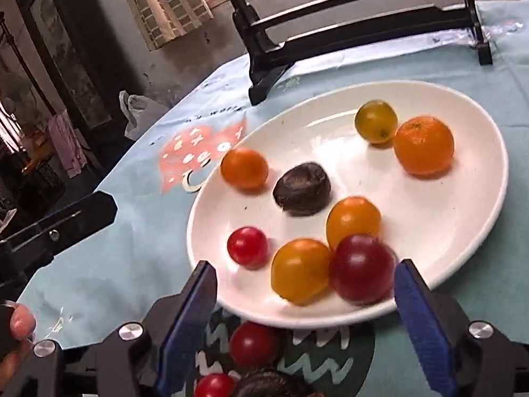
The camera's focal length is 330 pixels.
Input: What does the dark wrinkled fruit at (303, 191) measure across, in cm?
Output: 4.4 cm.
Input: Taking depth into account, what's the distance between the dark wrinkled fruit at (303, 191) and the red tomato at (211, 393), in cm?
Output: 15.7 cm.
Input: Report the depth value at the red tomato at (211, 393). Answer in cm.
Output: 15.3 cm.
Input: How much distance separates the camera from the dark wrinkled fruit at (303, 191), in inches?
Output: 9.8 in.
